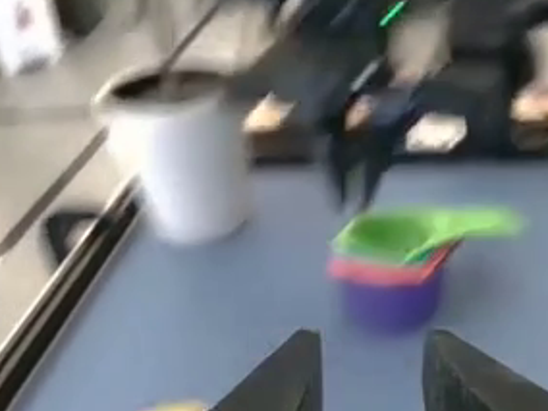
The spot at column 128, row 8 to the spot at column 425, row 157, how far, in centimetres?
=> 442.9 cm
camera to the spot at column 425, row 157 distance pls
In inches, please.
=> 26.0 in
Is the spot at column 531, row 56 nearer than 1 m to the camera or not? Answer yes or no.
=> yes
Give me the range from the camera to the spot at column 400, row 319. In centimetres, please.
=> 44.6 cm
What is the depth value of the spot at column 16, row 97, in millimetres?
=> 3495 mm
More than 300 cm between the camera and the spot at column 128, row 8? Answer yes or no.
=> yes
